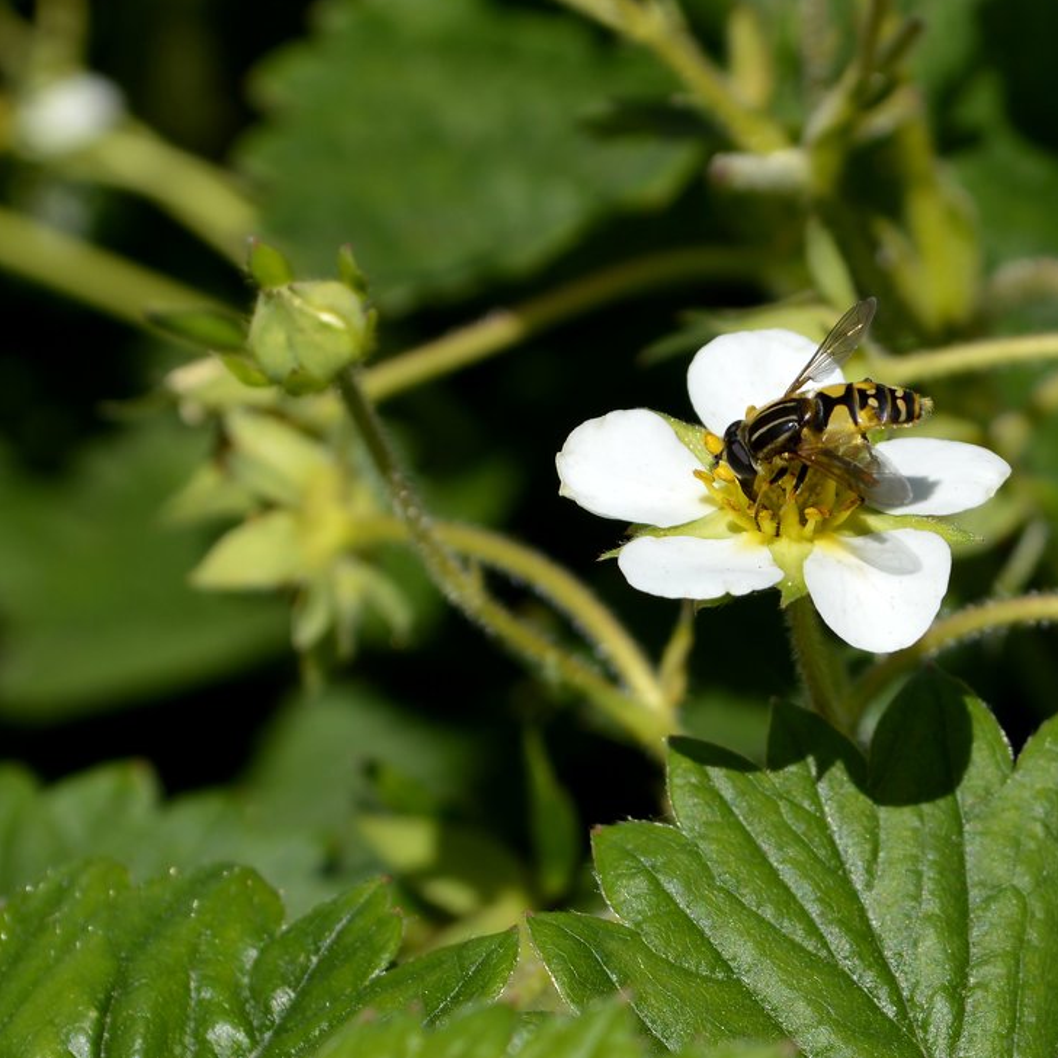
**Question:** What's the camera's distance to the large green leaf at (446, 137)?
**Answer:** Its depth is about 22.5cm.

